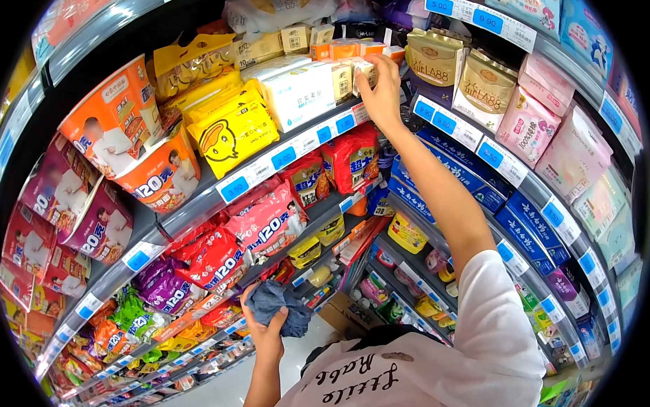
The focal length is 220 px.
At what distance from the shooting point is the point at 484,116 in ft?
0.85

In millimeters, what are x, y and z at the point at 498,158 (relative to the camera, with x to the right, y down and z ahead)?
(281, -72, 262)

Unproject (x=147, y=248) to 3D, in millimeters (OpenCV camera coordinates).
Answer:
(-280, 72, 253)

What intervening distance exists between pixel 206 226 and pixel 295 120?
0.29m

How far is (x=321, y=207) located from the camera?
619 millimetres

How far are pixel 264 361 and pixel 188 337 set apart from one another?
50.2 centimetres

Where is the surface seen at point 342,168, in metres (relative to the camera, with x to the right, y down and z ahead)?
(0.044, -0.086, 0.532)

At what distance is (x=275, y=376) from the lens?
0.30 meters

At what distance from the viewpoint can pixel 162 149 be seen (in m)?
0.21

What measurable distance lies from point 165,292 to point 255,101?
44.2 cm

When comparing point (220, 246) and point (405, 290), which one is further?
point (405, 290)

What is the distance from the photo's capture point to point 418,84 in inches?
12.92

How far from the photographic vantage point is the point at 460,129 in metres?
0.30

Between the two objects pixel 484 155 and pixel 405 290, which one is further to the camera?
pixel 405 290

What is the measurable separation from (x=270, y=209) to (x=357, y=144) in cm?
24.8

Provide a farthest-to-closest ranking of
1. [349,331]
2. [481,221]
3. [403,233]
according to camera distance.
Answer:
[349,331] → [403,233] → [481,221]

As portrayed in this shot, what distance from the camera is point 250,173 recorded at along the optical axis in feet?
1.07

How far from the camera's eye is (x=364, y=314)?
0.93 metres

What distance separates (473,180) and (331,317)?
877 millimetres

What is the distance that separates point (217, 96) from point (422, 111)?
36.5cm

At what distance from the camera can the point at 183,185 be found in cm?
26.5

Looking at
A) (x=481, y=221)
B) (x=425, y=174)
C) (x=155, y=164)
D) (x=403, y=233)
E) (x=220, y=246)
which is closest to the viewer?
(x=155, y=164)

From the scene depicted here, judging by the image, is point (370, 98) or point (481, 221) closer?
point (481, 221)
